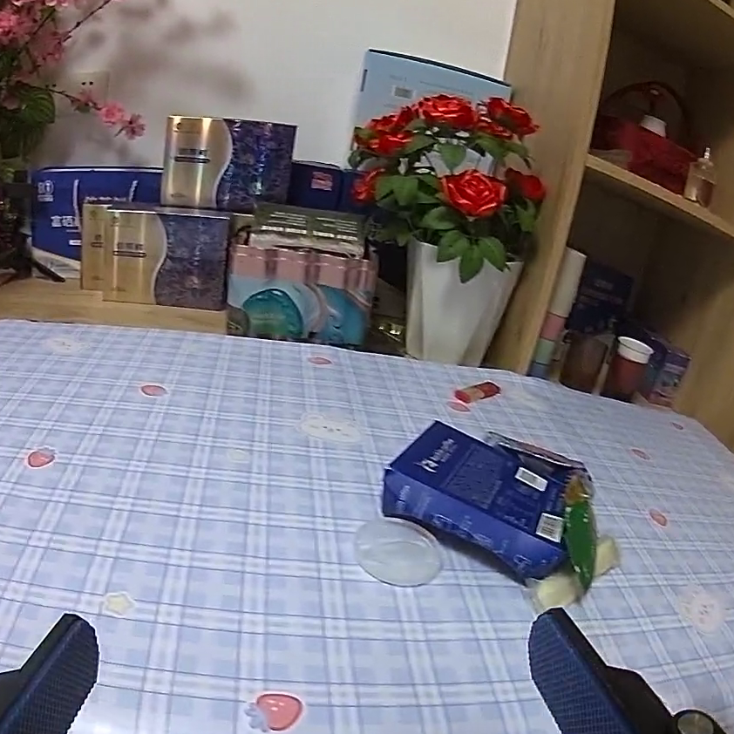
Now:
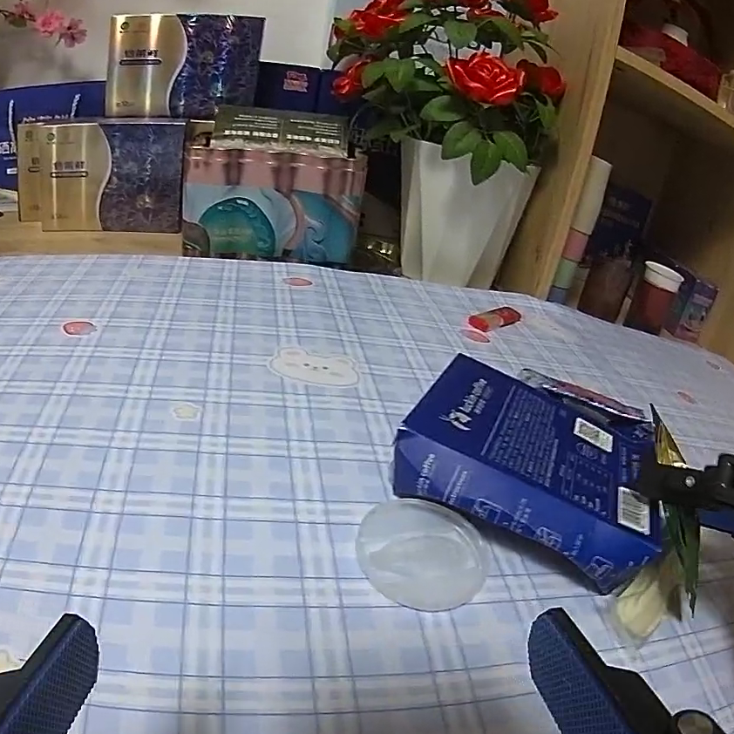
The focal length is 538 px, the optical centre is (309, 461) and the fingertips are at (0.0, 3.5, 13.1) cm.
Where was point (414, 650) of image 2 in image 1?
[388, 607]
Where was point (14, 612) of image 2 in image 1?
[129, 572]
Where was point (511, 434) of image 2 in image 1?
[466, 475]
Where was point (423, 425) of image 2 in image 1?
[402, 467]
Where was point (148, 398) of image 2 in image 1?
[212, 446]
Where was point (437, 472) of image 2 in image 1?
[410, 498]
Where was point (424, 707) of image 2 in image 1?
[392, 640]
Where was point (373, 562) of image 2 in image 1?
[364, 555]
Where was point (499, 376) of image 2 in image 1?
[464, 437]
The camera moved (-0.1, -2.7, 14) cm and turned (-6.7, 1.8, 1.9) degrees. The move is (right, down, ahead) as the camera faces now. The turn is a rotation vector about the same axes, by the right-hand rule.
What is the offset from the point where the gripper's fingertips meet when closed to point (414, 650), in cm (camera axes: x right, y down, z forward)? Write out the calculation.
In image 1: (388, 607)
Lens distortion: small
With the camera's turn undone = (388, 607) rotated by (6.7, -1.8, -1.9) degrees = (373, 538)
Disparity in y = 538 - 650 = -112 px
Pixels from centre = 538 - 461 = 77 px
Depth = (focal length × move down - pixels from centre × move ahead) / disparity = (538 × (-2.7) - 77 × 14) / (-112) = (-1452.6 - 1078) / (-112) = -2530.6 / (-112) = 22.6 cm
Right of the camera ≈ 4.7 cm
Down from the camera ≈ 8.4 cm
From the fingertips = (right, down, depth) - fingertips = (4.7, 8.4, 22.6) - (0.0, 3.5, 13.1) = (4.7, 4.9, 9.5) cm
Is that point where the fingertips would close? no
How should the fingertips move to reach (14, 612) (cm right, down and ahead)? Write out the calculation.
In image 1: (129, 572)
Lens distortion: too large to triangulate
Depth by eye ≈ 19.8 cm
Right of the camera ≈ -12.6 cm
Down from the camera ≈ 6.5 cm
From the fingertips = (right, down, depth) - fingertips = (-12.6, 6.5, 19.8) - (0.0, 3.5, 13.1) = (-12.6, 3.0, 6.7) cm
Is that point where the fingertips would close? no
